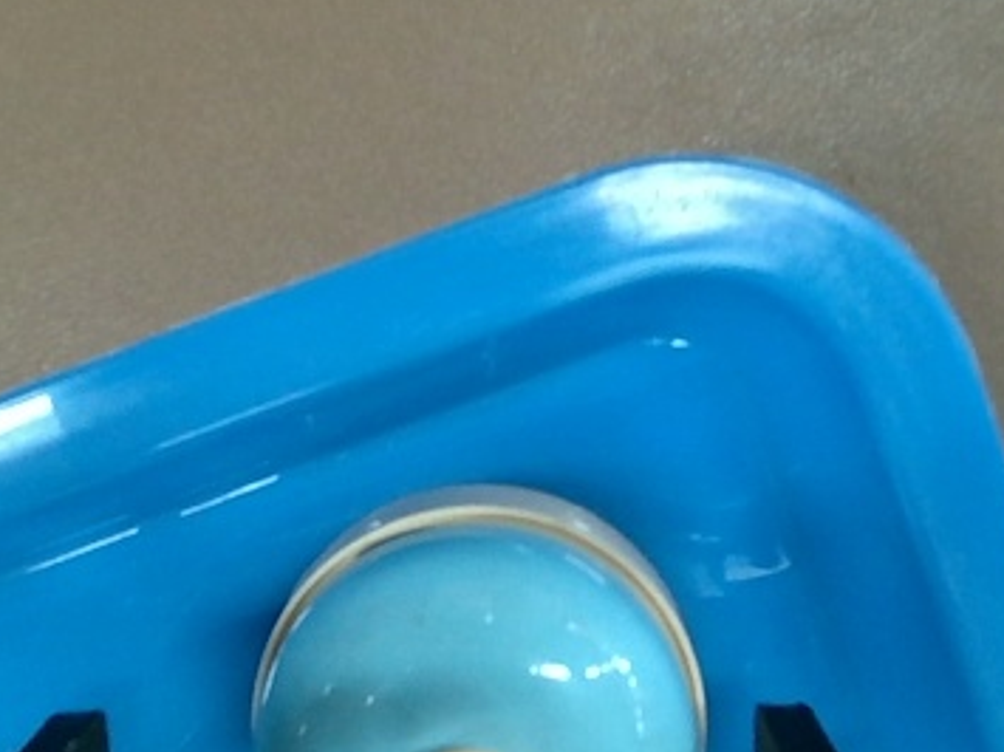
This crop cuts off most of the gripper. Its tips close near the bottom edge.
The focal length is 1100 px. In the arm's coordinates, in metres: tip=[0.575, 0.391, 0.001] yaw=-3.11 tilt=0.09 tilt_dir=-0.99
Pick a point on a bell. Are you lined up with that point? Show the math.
Bell: at (473, 736)
Going straight down, the gripper lands at: (432, 727)
Offset right in the image ~ 0.008 m
Offset up in the image ~ 0.013 m
Image right, in the arm's axes = (cos(yaw), sin(yaw)) = (cos(-3.11), sin(-3.11)) = (-1.000, -0.032)
Image up, in the arm's axes = (-sin(yaw), cos(yaw)) = (0.032, -1.000)
Move = offset right * image right + offset up * image up = 0.008 * (-1.000, -0.032) + 0.013 * (0.032, -1.000) = (-0.008, -0.013) m
Target = tip + move = (0.575, 0.391) + (-0.008, -0.013) = (0.567, 0.378) m
Distance to move = sqrt((-0.008)**2 + (-0.013)**2) = 0.015 m
Lined up (within 0.02 m)? 0.015 < 0.02, so yes
